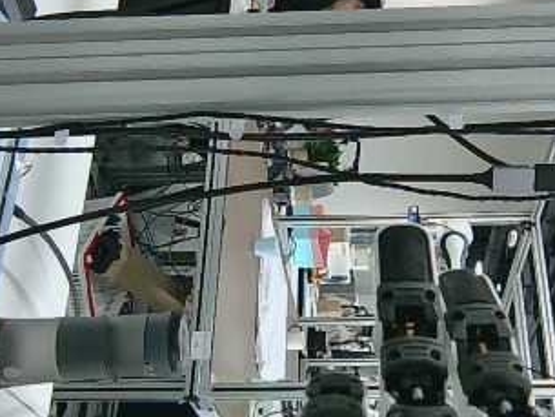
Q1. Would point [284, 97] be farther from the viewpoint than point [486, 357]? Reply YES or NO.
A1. YES

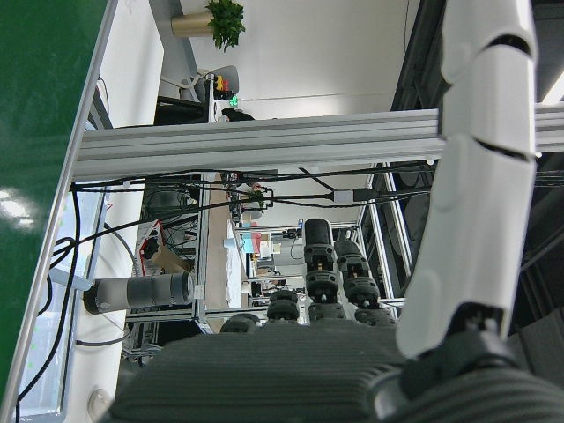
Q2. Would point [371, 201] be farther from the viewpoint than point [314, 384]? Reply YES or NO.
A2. YES

